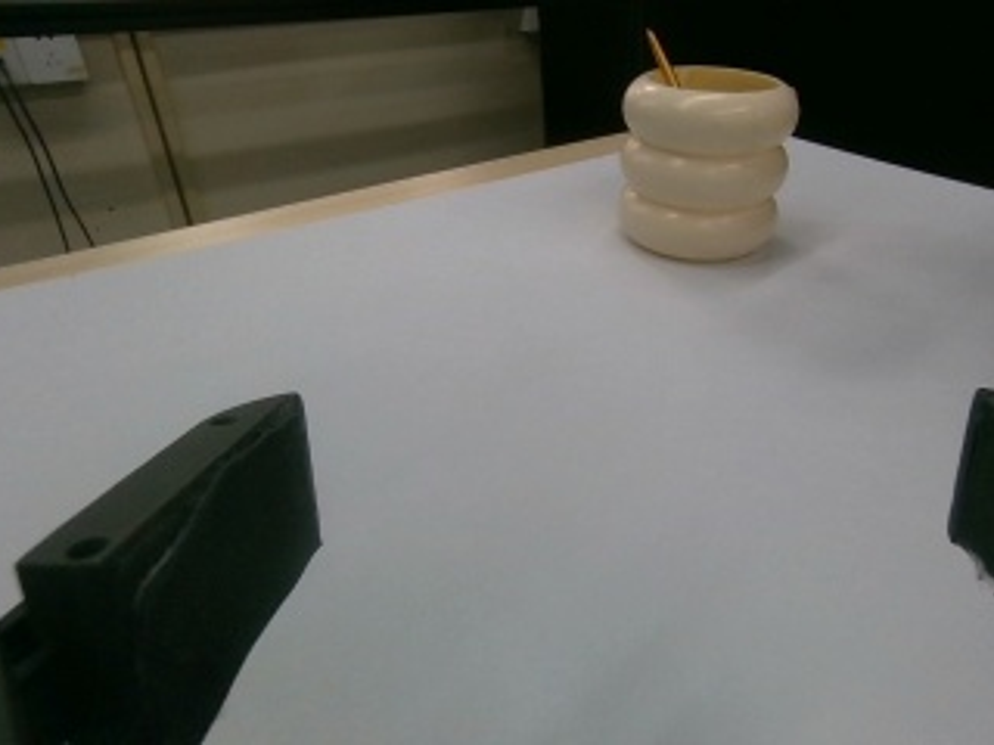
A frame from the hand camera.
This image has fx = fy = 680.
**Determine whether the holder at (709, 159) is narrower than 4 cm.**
Nope.

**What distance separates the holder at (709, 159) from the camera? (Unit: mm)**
380

